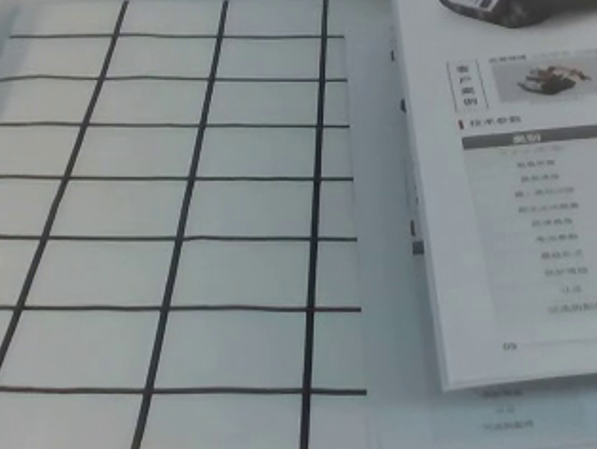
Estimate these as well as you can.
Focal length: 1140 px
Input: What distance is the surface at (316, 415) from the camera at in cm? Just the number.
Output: 34.7
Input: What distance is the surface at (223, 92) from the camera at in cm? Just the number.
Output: 51.4
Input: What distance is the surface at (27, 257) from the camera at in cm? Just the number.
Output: 41.9
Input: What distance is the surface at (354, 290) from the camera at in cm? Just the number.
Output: 39.7
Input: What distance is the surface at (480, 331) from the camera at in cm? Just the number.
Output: 32.1
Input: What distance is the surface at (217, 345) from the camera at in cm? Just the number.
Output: 37.6
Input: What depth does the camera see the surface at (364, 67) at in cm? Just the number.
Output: 52.6
